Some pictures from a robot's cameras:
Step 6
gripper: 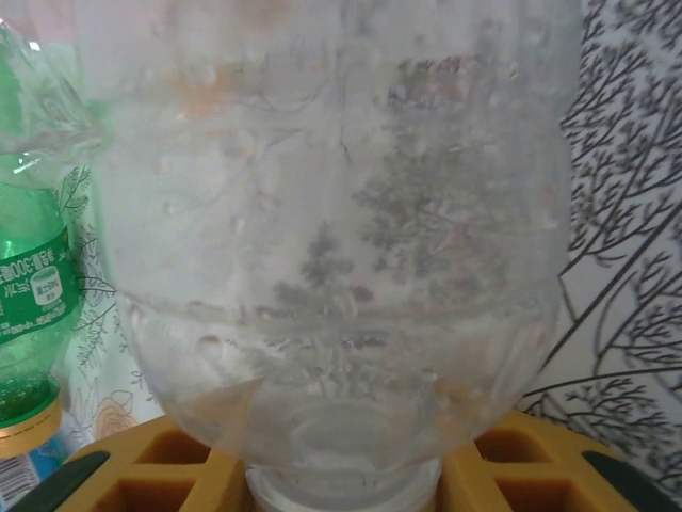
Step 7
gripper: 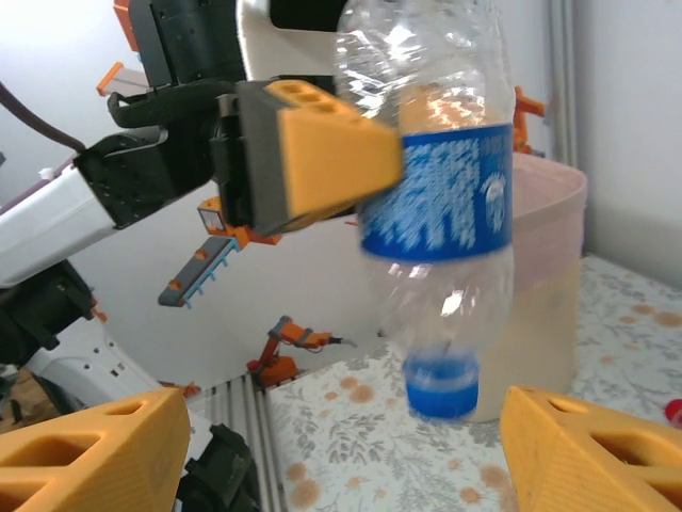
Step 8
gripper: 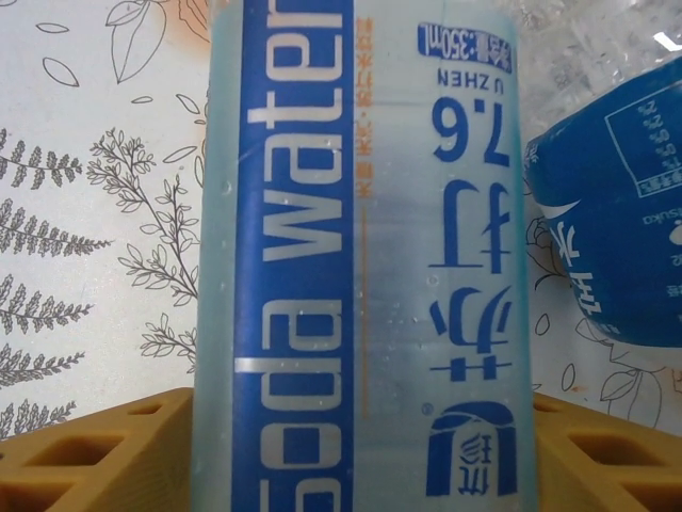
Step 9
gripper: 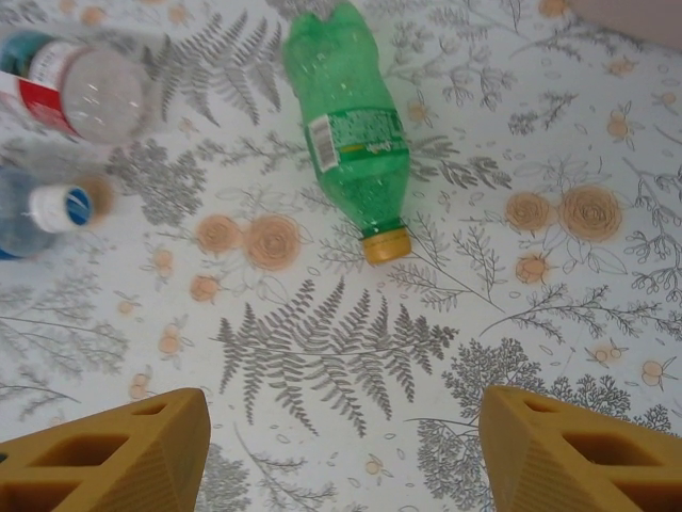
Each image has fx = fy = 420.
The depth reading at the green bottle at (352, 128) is 9.5 inches.
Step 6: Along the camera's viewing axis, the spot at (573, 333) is 3.0 inches out.
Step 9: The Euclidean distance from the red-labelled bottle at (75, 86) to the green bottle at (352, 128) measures 6.8 inches.
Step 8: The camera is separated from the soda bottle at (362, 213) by 2.2 inches.
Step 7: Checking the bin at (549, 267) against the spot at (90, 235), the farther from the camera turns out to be the bin at (549, 267).
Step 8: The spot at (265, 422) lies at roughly 2.2 inches from the camera.
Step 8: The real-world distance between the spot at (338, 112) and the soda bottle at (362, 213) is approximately 0.6 inches.
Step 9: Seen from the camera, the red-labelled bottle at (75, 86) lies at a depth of 10.1 inches.
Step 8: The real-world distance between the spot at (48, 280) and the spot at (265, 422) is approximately 3.6 inches.
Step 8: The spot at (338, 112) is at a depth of 2.3 inches.
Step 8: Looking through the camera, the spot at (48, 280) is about 4.4 inches away.
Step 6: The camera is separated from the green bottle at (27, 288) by 5.6 inches.
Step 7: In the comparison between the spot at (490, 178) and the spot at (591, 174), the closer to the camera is the spot at (490, 178).
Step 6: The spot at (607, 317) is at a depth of 2.9 inches.
